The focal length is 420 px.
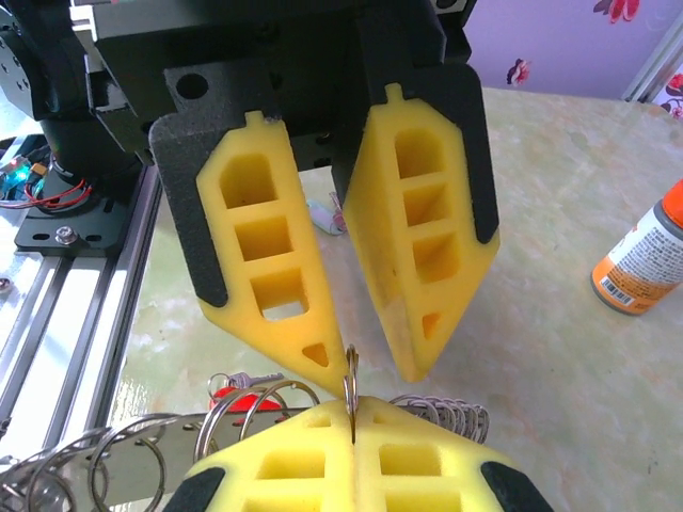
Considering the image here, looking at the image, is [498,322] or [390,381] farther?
[498,322]

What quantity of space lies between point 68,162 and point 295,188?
317mm

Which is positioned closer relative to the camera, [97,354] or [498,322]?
[97,354]

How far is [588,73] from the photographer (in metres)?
0.689

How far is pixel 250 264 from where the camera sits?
8.5 centimetres

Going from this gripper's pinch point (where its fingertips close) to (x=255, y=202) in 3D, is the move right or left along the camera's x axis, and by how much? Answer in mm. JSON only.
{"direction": "left", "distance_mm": 22}

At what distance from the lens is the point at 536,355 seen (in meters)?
0.307

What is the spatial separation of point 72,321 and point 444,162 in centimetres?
27.6

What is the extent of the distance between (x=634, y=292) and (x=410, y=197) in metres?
0.324

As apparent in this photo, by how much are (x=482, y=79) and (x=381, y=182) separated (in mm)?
686

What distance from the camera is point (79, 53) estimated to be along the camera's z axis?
25.8cm

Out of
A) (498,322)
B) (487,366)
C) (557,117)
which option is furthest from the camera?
(557,117)

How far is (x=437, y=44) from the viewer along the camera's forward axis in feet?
0.304

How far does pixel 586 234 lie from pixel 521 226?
0.230 ft

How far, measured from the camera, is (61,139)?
0.303 meters

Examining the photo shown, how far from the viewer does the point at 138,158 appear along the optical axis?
0.350m

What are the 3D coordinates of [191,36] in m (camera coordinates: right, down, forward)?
(-0.031, -0.045, 0.084)

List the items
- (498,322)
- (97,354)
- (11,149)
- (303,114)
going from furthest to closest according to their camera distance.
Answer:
(11,149) → (498,322) → (97,354) → (303,114)

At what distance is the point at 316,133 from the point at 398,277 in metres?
0.058

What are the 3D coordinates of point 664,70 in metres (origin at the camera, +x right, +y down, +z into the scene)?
(0.524, -0.305, 0.675)

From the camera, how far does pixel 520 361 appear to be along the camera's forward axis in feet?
0.993

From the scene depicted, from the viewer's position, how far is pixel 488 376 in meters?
0.290

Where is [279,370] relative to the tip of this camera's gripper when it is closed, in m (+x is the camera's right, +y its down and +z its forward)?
(-0.044, 0.037, 0.176)

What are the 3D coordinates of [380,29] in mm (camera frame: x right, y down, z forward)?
(8, -50, 90)

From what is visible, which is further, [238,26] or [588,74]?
[588,74]

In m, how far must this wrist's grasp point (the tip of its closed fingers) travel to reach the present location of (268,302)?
0.032

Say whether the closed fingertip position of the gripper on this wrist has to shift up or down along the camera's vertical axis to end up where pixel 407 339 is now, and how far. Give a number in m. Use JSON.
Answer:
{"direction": "up", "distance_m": 0.017}
